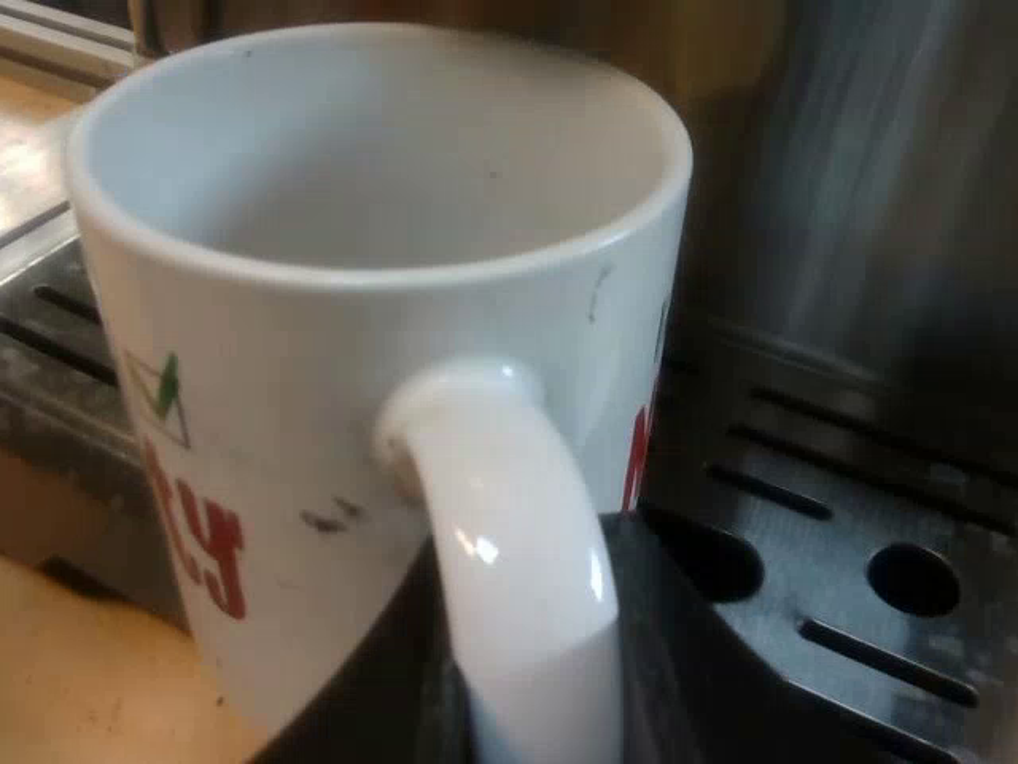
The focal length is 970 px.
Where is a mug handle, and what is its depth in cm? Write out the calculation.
Location: (525, 541)
Edge pixels: (442, 592), (604, 539)
Size in the image = √((604 − 442)² + (592 − 539)²) = 170 px
Physical size ≈ 1.6 cm
Depth = focal length × physical size / size in the image = 970 × 1.6 / 170 = 9.1 cm
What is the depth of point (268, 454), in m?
0.131
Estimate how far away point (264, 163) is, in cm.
17.5
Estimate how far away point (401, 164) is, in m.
0.186
